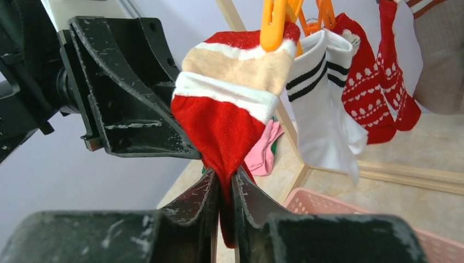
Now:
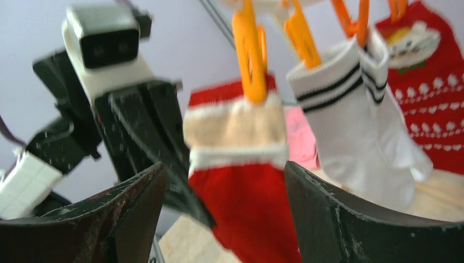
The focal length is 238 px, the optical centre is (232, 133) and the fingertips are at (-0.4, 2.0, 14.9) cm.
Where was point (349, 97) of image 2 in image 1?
[321, 83]
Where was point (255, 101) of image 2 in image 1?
[267, 48]
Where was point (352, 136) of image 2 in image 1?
[322, 119]
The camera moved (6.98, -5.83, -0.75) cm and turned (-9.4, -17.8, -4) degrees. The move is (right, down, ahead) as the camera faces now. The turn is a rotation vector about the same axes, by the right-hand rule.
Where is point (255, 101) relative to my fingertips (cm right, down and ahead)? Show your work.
Match in image 1: (267, 48)
Lens distortion: small
Without the rotation = (267, 48) rotated by (9.4, 17.8, 4) degrees = (365, -6)
Disparity in x = 365 - 255 = 110 px
Pixels from centre = 365 - 232 = 133 px
Depth = (focal length * move right - pixels from centre * move ahead) / disparity = (238 * 6.98 - 133 * (-0.75)) / 110 = (1661.24 - (-99.75)) / 110 = 1760.99 / 110 = 16.0 cm
Right of the camera = (x - centre x) * depth / focal length = (255 - 232) * 16.0 / 238 = 1.5 cm
Down from the camera = (y - centre y) * depth / focal length = (101 - 133) * 16.0 / 238 = -2.2 cm
Offset = (right, down, depth) - fingertips = (1.5, -2.2, 16.0) - (-0.4, 2.0, 14.9) = (1.9, -4.2, 1.1) cm
Would the fingertips close on that exact spot? no
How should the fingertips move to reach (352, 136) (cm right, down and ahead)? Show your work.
Match in image 1: (322, 119)
Lens distortion: small
Without the rotation = (322, 119) rotated by (9.4, 17.8, 4) degrees = (428, 83)
Disparity in x = 428 - 352 = 76 px
Pixels from centre = 428 - 232 = 196 px
Depth = (focal length * move right - pixels from centre * move ahead) / disparity = (238 * 6.98 - 196 * (-0.75)) / 76 = (1661.24 - (-147)) / 76 = 1808.24 / 76 = 23.8 cm
Right of the camera ≈ 12.2 cm
Down from the camera ≈ 0.4 cm
Offset = (right, down, depth) - fingertips = (12.2, 0.4, 23.8) - (-0.4, 2.0, 14.9) = (12.6, -1.6, 8.9) cm
Would the fingertips close on that exact spot? no
